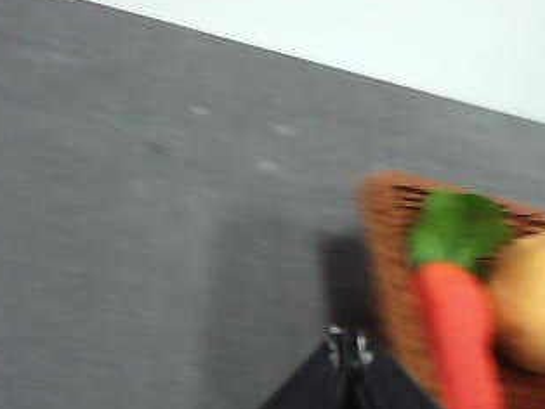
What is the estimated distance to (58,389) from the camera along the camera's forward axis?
30.5cm

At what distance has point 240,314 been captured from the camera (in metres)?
0.375

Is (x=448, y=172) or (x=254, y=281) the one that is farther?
(x=448, y=172)

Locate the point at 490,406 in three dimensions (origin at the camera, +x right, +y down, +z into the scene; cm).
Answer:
(8.5, 7.9, 30.2)

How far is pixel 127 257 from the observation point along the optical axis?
1.282 ft

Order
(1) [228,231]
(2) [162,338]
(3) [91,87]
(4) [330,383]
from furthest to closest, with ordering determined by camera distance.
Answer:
(3) [91,87] → (1) [228,231] → (2) [162,338] → (4) [330,383]

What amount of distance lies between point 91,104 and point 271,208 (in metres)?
0.148

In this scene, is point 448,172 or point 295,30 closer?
point 448,172

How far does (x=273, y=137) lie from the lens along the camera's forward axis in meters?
0.578

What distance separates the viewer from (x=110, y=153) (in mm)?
481

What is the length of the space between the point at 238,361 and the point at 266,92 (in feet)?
1.144

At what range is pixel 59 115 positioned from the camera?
19.95 inches

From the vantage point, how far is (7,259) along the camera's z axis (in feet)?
1.196

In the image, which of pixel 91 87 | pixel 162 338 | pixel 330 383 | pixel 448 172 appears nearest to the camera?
pixel 330 383

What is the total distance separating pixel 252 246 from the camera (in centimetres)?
43.1

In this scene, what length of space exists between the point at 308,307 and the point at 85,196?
0.435 feet

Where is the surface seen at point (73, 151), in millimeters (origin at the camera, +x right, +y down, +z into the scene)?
(-114, -31, 470)

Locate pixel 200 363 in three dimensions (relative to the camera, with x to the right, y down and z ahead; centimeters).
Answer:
(-3.0, 6.7, 33.8)

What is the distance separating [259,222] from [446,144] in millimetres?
275

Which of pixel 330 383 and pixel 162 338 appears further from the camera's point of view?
pixel 162 338

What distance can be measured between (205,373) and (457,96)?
0.550 metres

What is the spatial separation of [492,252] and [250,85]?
326 millimetres

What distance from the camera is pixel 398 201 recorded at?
411mm
